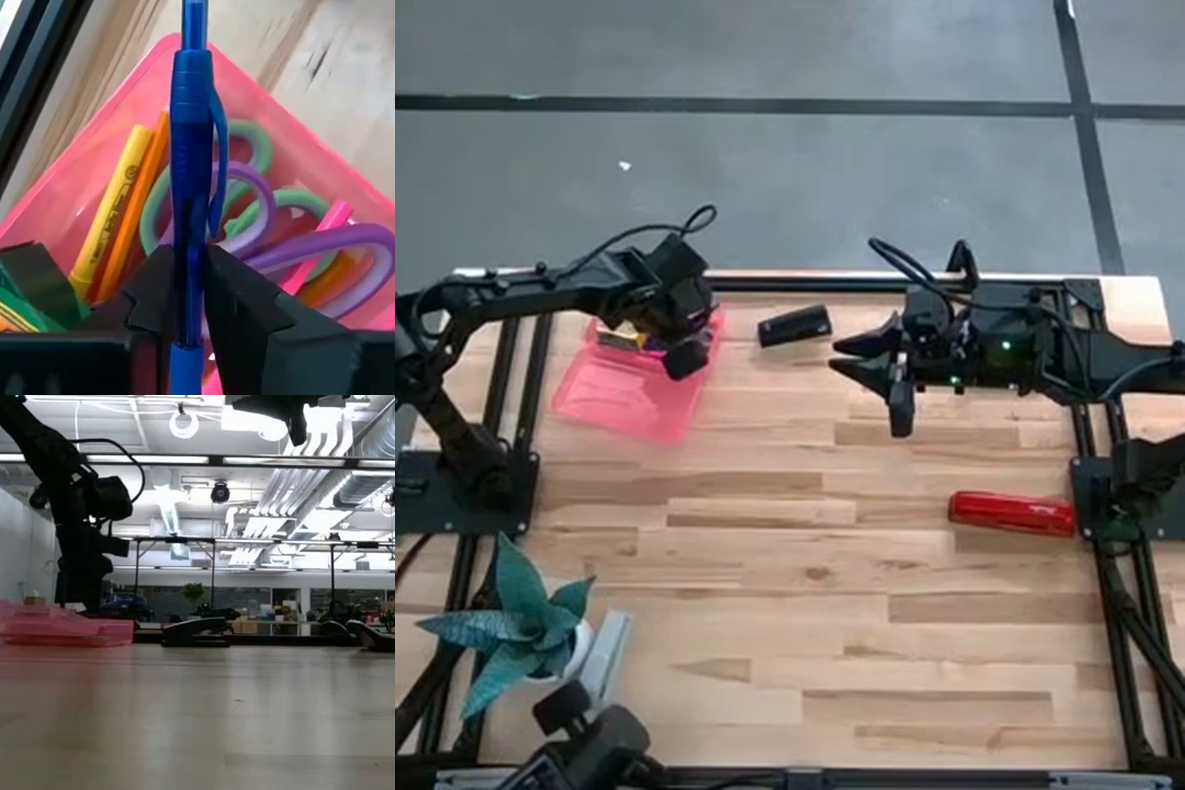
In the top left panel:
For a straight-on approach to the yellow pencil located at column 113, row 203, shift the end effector 3cm to the left and 0cm up.
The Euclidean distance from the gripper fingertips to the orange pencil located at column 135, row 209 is 5cm.
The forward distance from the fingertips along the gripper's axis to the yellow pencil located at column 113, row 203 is 4cm.
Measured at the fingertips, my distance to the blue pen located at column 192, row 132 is 4cm.
